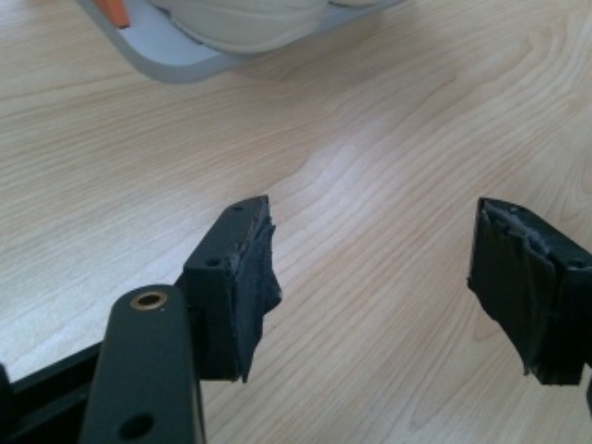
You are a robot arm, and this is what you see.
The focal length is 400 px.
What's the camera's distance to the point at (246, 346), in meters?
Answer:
0.084 meters
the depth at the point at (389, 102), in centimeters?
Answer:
25.5 centimeters
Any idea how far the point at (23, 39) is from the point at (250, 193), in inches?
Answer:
4.9 inches
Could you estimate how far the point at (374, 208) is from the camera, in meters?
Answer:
0.214 meters
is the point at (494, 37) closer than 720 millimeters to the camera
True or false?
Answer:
True
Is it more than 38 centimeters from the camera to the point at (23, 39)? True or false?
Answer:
False
